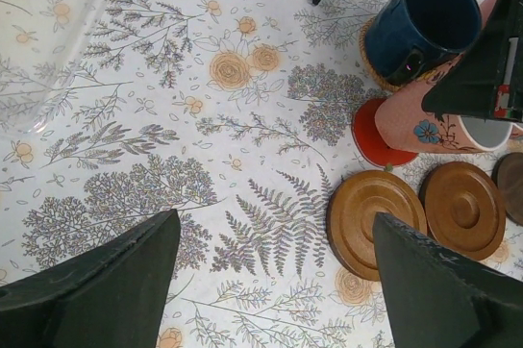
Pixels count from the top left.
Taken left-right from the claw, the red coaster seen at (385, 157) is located 4.4 inches right.
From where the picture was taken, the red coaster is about 17.2 inches away.
